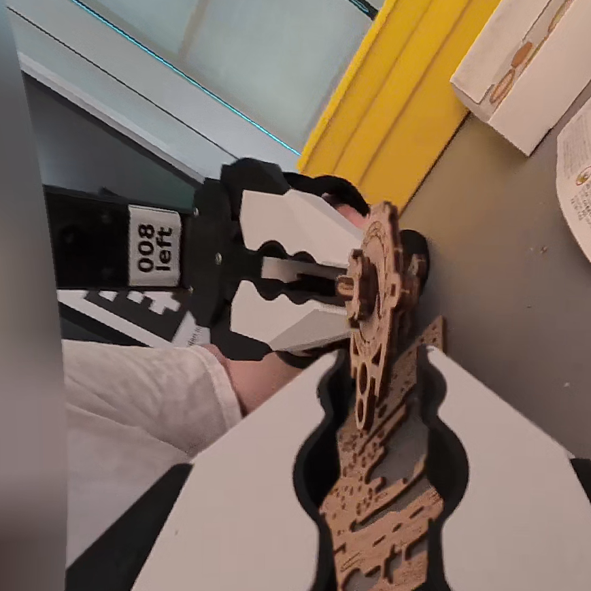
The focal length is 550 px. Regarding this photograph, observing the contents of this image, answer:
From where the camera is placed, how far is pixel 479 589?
63mm

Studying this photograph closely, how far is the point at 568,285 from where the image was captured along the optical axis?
0.719 feet

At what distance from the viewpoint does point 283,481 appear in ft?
0.288

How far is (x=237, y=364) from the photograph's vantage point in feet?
1.612

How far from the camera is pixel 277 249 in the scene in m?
0.245

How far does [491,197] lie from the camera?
35.6 centimetres

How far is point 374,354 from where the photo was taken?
6.15 inches

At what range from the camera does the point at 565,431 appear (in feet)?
0.565
